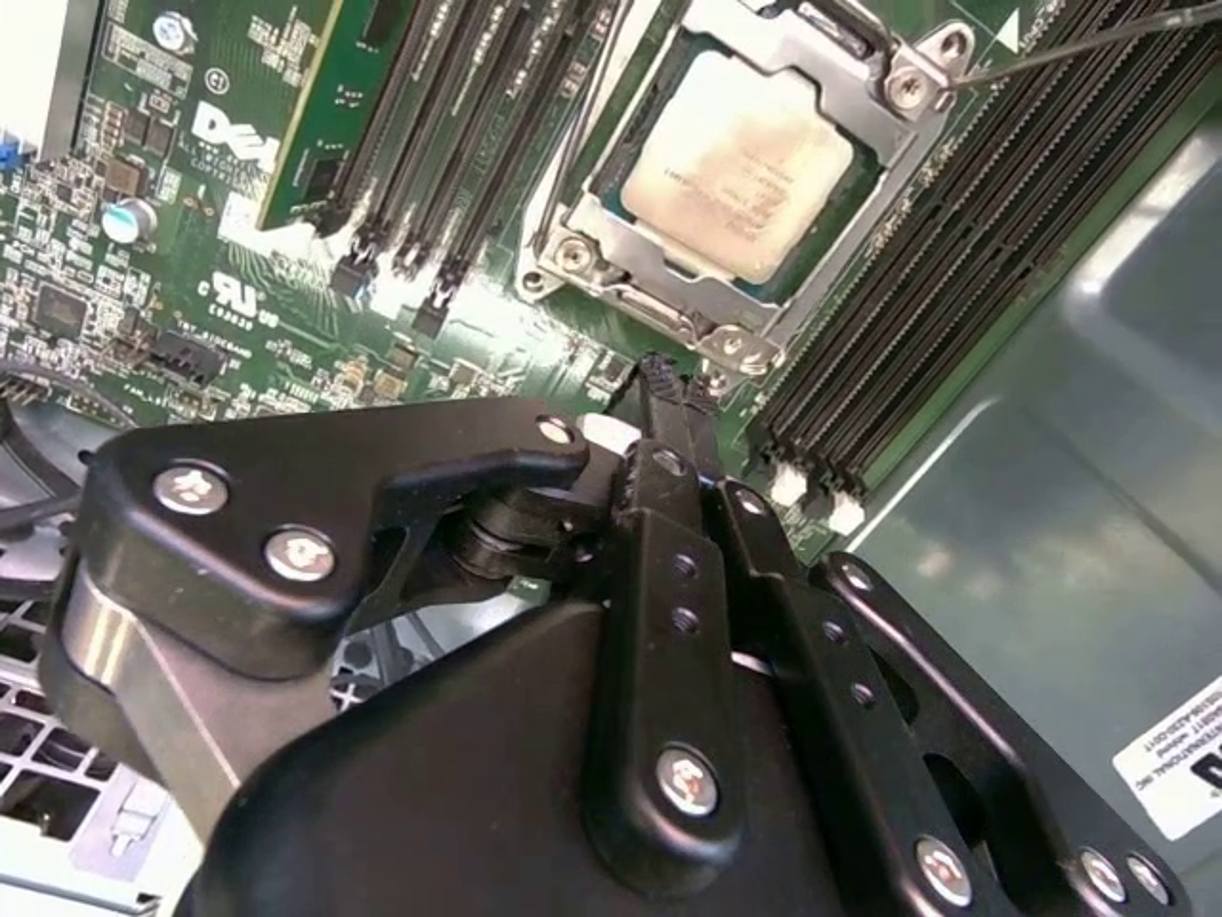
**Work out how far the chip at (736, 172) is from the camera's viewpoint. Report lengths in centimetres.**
The camera is 17.2 centimetres from the chip at (736, 172).

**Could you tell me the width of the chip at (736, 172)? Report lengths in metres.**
Close to 0.043 metres.

